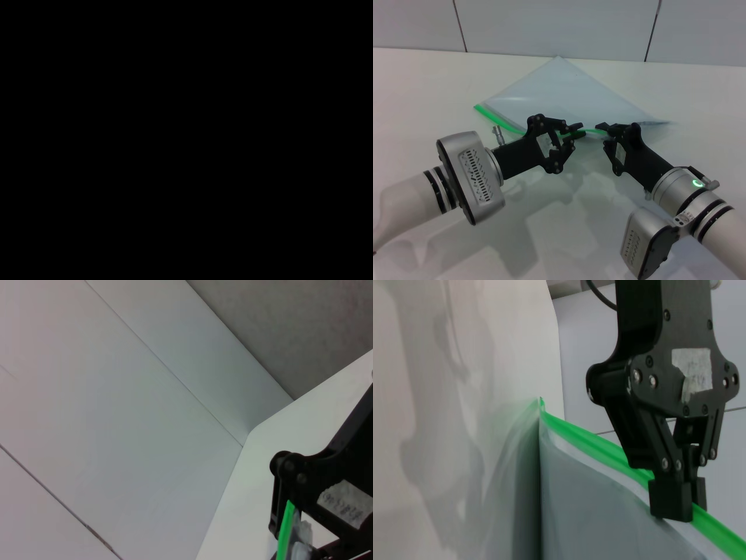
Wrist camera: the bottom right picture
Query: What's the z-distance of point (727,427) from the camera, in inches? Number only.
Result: 20.2
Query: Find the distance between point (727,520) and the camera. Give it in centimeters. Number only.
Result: 47.0
